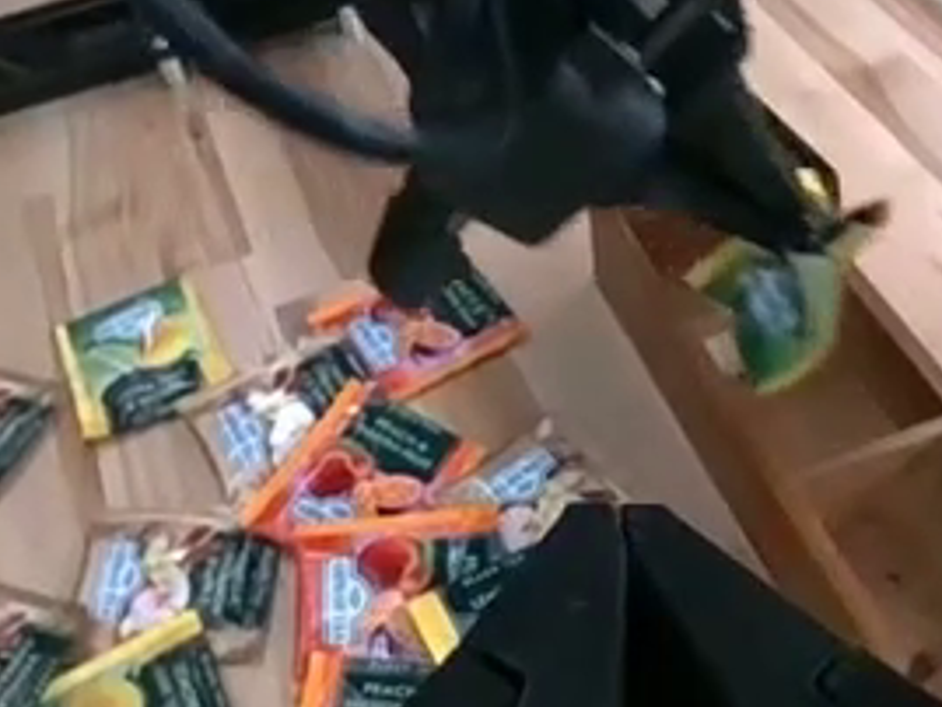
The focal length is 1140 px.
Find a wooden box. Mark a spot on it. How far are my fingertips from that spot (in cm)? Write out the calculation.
Where the fingertips would meet: at (634, 543), depth ≈ 10.9 cm
Wooden box: at (905, 544), depth ≈ 40.1 cm
Forward = object depth - fingertip depth = 40.1 - 10.9 = 29.2 cm
Right of the fingertips ≈ 12.4 cm
Down from the fingertips ≈ 5.0 cm
Straight-line distance = sqrt(forward^2 + right^2 + down^2) = sqrt(29.2^2 + 12.4^2 + 5.0^2) = 32.1 cm
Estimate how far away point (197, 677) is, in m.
0.39
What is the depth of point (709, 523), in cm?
42.4
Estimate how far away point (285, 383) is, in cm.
47.7
